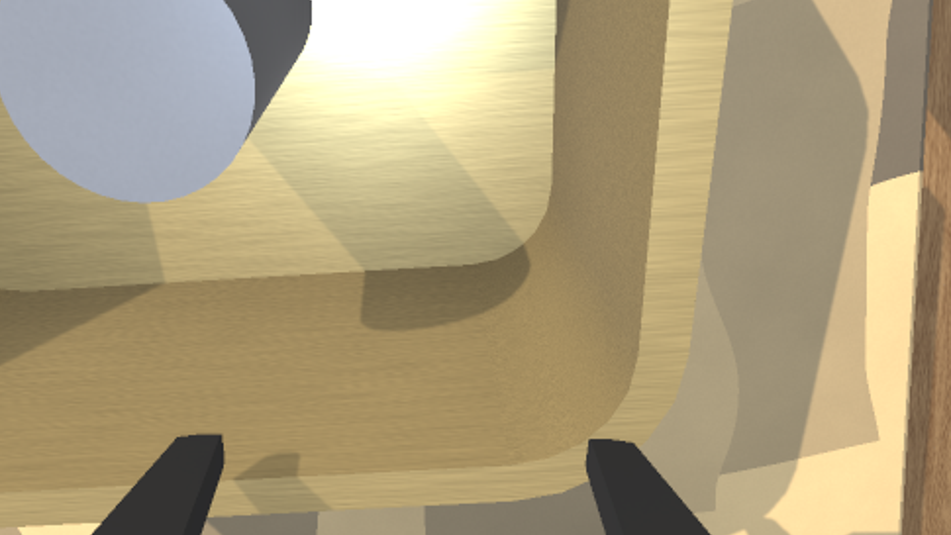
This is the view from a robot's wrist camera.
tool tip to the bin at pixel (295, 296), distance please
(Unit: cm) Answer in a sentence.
The gap is 7.8 cm.

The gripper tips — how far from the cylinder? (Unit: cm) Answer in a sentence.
The gap is 6.5 cm.

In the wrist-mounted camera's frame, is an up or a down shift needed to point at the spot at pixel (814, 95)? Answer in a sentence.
Camera frame says up.

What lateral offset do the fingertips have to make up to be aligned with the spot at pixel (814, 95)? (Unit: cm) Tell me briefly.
Best guess: 9.3 cm right.

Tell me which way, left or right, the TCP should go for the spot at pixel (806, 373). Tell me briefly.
Confirmed: right.

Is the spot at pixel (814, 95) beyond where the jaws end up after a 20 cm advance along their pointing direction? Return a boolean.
false

